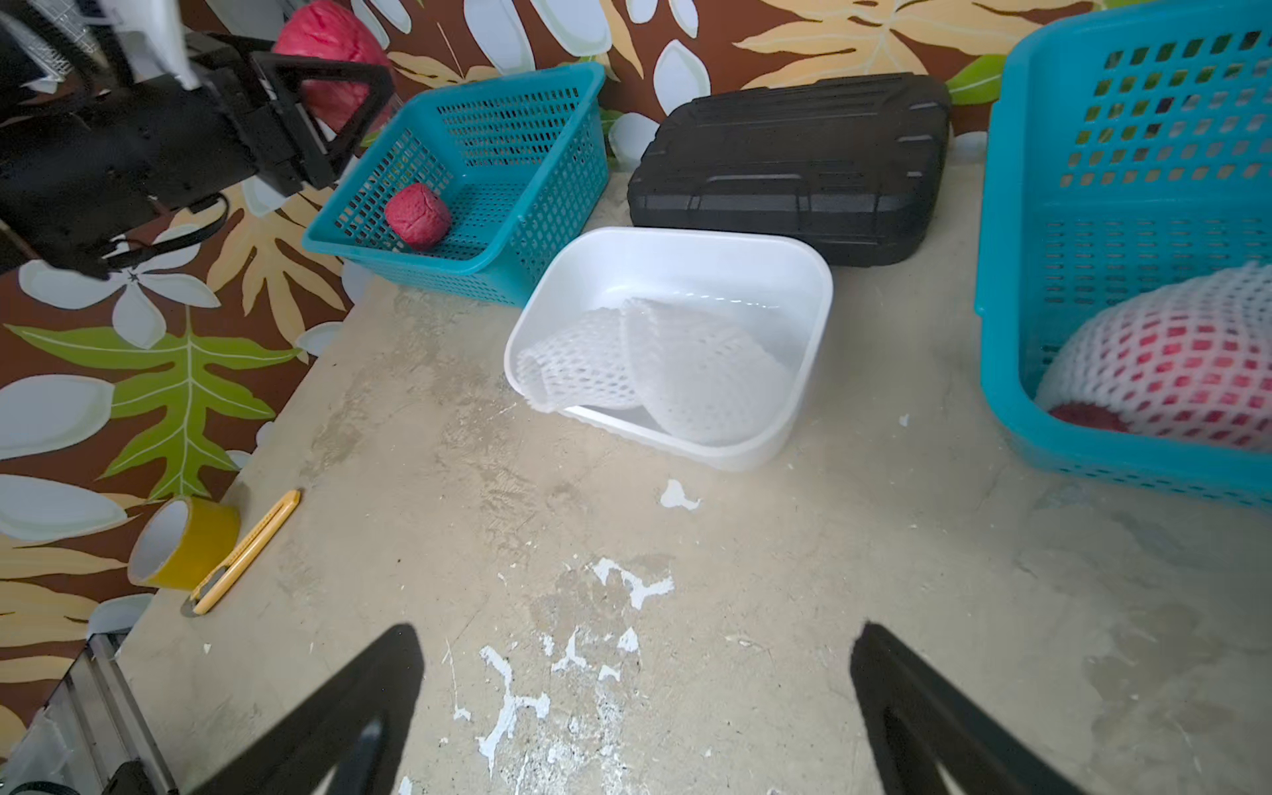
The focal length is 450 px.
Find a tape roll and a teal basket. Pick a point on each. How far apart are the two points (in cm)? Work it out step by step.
Tape roll: pixel (187, 539), depth ≈ 47.0 cm
Teal basket: pixel (1128, 172), depth ≈ 29.2 cm
Gap across the image ≈ 84.1 cm
Depth gap = 47.0 - 29.2 = 17.8 cm
Straight-line distance = √(gap across the image² + depth gap²) = √(84.1² + 17.8²) = 86.0 cm
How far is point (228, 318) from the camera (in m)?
0.57
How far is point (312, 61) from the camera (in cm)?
26.9
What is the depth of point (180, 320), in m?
0.54
